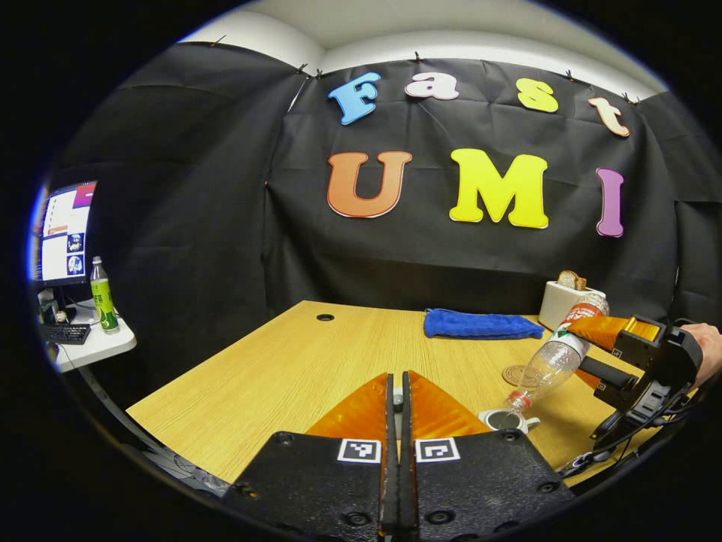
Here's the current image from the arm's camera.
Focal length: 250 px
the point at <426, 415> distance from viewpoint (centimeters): 9.2
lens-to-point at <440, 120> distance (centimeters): 69.8
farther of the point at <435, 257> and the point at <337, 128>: point at <337, 128>
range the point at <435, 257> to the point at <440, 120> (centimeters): 59.8
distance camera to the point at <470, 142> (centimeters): 66.6
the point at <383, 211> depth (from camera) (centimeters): 77.1
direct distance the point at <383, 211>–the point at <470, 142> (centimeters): 42.6
